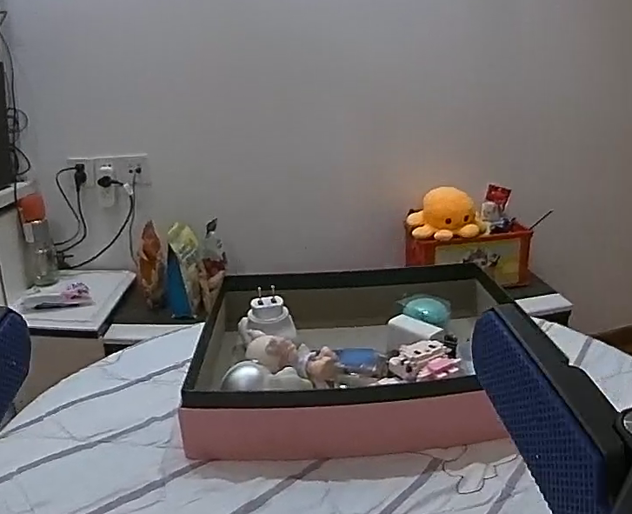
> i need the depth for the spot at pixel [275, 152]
Approx. 147.9 cm.
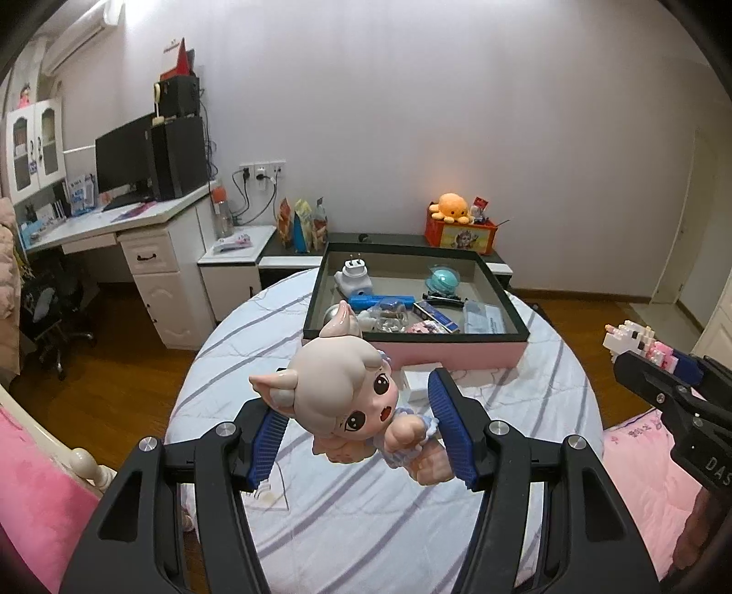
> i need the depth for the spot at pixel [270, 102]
Approx. 105.7 cm.
